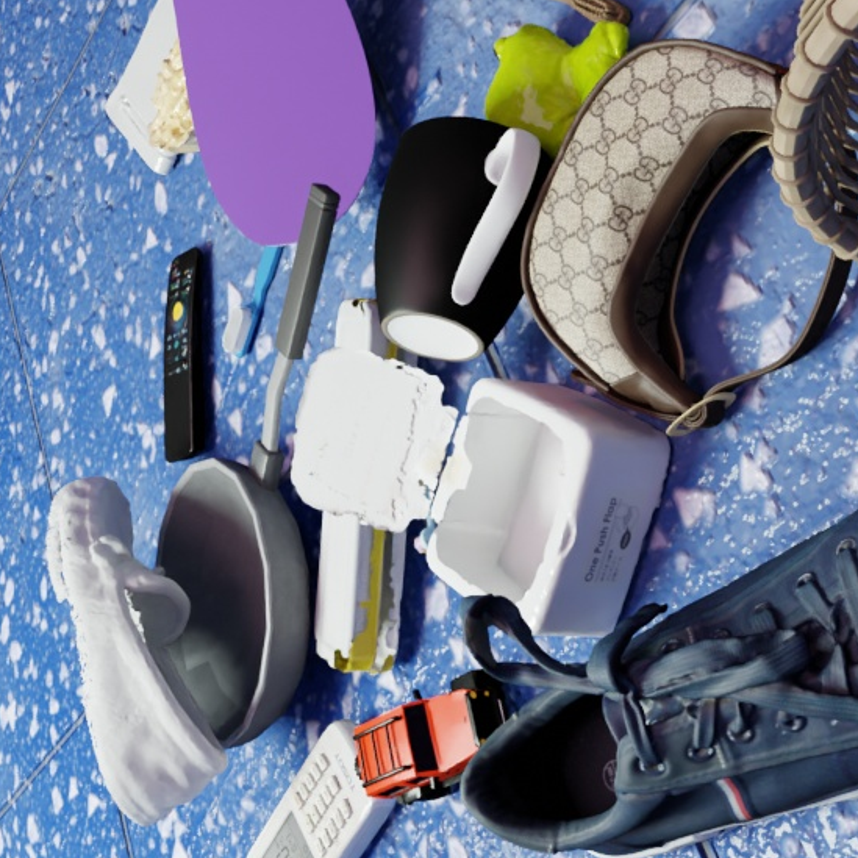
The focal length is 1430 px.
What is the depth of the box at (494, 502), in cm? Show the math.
Edge pixels: (297, 426), (644, 542)
Physical size across the view ≈ 18.0 cm
Size in pixels = √((644 - 297)² + (542 - 426)²) = 366 px
Depth = focal length · physical size / size in pixels = 1430 · 18.0 / 366 = 70.3 cm
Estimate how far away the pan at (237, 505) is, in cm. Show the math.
Edge pixels: (311, 185), (272, 723)
Physical size across the view ≈ 32.3 cm
Size in pixels = √((311 - 272)² + (723 - 185)²) = 539 px
Depth = focal length · physical size / size in pixels = 1430 · 32.3 / 539 = 85.7 cm
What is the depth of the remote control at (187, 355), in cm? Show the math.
Edge pixels: (183, 253), (184, 461)
Physical size across the view ≈ 14.6 cm
Size in pixels = √((184 - 183)² + (461 - 253)²) = 208 px
Depth = focal length · physical size / size in pixels = 1430 · 14.6 / 208 = 100.4 cm
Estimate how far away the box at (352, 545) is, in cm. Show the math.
Edge pixels: (373, 303), (345, 672)
Physical size across the view ≈ 20.6 cm
Size in pixels = √((373 - 345)² + (672 - 303)²) = 370 px
Depth = focal length · physical size / size in pixels = 1430 · 20.6 / 370 = 79.6 cm
